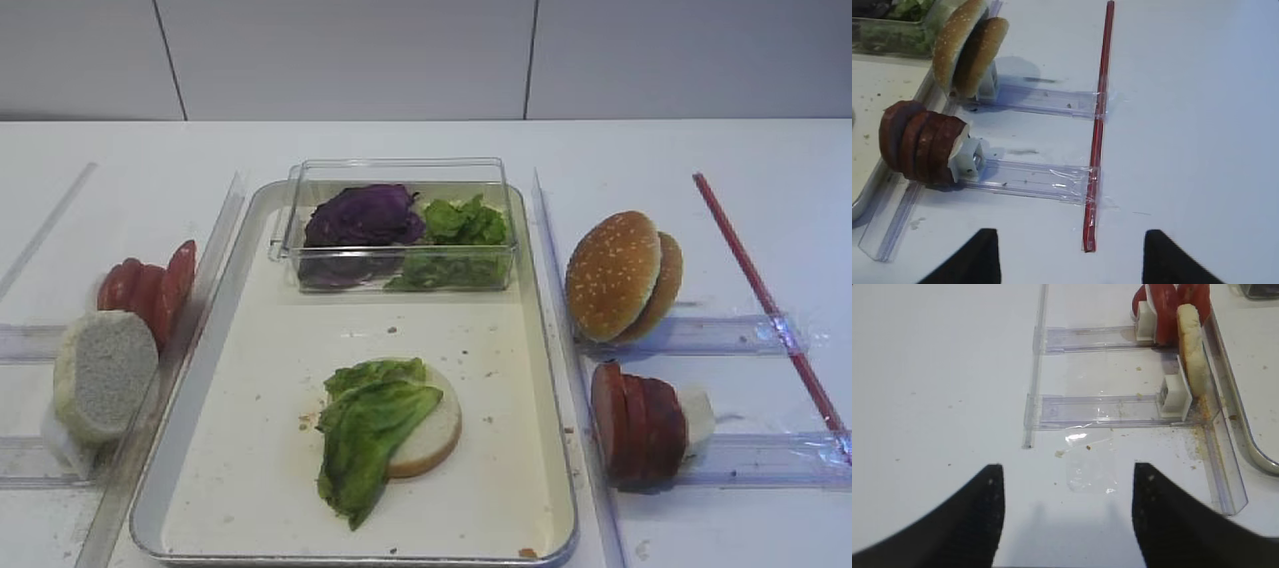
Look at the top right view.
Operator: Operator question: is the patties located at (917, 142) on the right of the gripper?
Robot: no
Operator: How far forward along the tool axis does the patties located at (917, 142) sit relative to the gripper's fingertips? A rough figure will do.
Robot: About 18cm along the axis.
